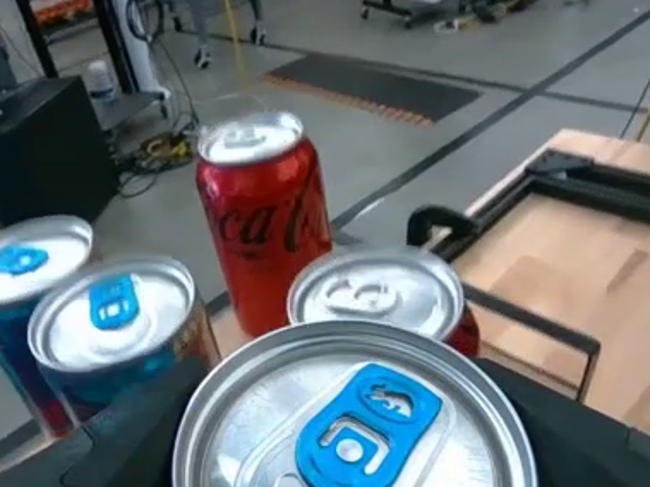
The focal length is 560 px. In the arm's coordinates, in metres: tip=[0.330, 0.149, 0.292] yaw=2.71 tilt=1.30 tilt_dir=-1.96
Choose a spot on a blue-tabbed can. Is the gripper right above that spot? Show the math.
Blue-tabbed can: at (359, 465)
Where the gripper would land: (337, 381)
Offset right in the picture ≈ 0.003 m
Offset up in the picture ≈ -0.030 m
Picture right, in the arm's axes = (cos(yaw), sin(yaw)) = (cos(2.71), sin(2.71)) = (-0.908, 0.418)
Picture up, in the arm's axes = (-sin(yaw), cos(yaw)) = (-0.418, -0.908)
Move = offset right × picture right + offset up × picture up = 0.003 × (-0.908, 0.418) + (-0.030) × (-0.418, -0.908) = (0.010, 0.028) m
New position = tip + move = (0.330, 0.149) + (0.010, 0.028) = (0.340, 0.177) m
Length of the move = √(0.010² + 0.028²) = 0.030 m
Lined up (within 0.02 m)? 0.030 ≥ 0.02, so no
